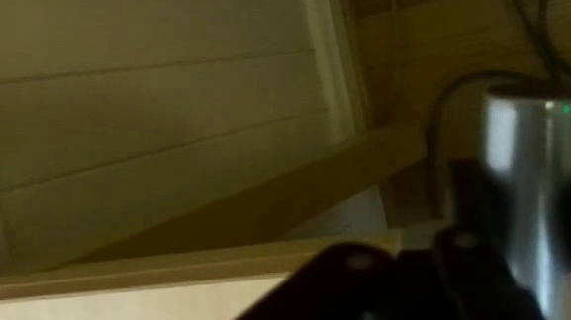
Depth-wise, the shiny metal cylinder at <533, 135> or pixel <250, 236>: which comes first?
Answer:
The shiny metal cylinder at <533, 135>
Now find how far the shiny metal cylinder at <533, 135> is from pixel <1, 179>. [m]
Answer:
0.497 m
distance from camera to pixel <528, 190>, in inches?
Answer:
5.5 in
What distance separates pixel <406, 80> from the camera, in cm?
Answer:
100.9 cm
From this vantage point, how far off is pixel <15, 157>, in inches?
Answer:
22.8 in
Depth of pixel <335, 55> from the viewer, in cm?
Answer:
99.7 cm
